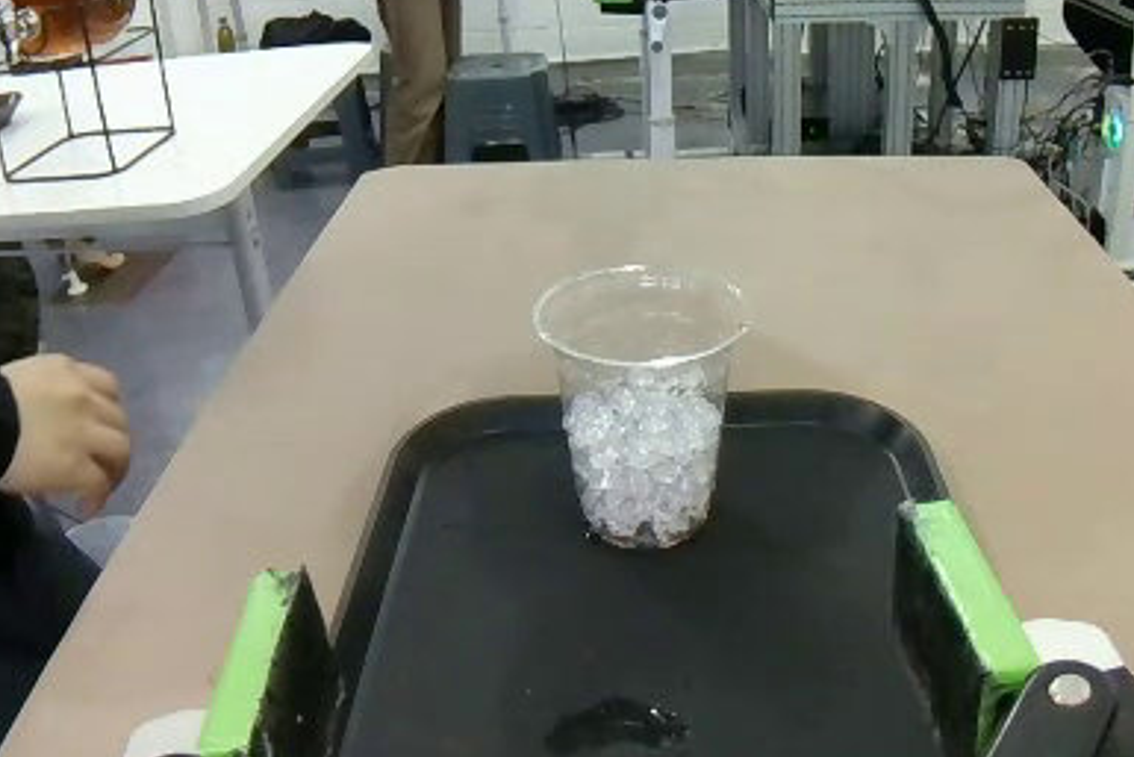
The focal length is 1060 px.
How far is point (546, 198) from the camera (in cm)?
85.1
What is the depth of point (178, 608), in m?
0.430
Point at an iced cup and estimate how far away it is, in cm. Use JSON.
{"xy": [614, 319], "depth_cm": 46.7}
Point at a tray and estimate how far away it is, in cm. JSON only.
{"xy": [587, 726], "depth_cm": 37.3}
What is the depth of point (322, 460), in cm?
53.2
